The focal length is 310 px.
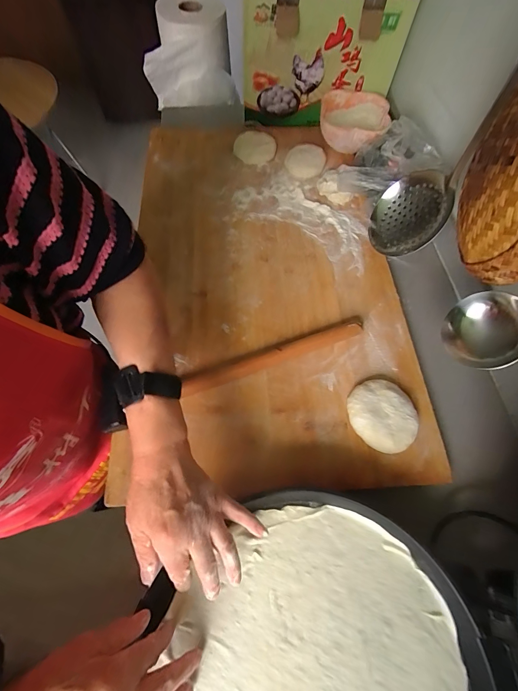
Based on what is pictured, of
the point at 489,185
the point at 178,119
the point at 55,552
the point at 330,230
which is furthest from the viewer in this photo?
the point at 55,552

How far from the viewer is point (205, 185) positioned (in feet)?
2.04

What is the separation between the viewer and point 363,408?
1.396 ft

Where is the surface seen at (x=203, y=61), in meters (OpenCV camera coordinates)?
(-0.131, -0.676, 0.754)

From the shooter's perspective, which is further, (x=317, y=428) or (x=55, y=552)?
(x=55, y=552)

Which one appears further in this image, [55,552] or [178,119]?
[55,552]

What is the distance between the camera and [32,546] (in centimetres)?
82.1

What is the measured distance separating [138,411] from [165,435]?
34 mm

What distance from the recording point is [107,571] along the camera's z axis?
2.763ft

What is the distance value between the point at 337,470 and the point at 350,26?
741mm

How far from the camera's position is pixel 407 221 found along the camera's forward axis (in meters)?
0.53

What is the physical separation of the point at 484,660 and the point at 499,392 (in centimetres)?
32.5

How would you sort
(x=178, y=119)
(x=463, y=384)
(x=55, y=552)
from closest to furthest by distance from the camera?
(x=463, y=384) → (x=178, y=119) → (x=55, y=552)

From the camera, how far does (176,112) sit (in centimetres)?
72.2

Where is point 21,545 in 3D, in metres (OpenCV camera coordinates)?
(-0.623, 0.526, 0.815)

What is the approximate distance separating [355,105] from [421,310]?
1.532 feet

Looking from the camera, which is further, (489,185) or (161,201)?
(161,201)

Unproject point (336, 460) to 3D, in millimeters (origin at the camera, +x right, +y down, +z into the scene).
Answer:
(102, 152, 414)

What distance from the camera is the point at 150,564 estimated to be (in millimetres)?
279

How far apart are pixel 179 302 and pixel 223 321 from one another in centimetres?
8.4

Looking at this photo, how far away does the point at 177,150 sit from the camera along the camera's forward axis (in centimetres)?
66.3

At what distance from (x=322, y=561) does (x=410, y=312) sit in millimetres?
401

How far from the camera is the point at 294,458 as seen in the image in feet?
1.35
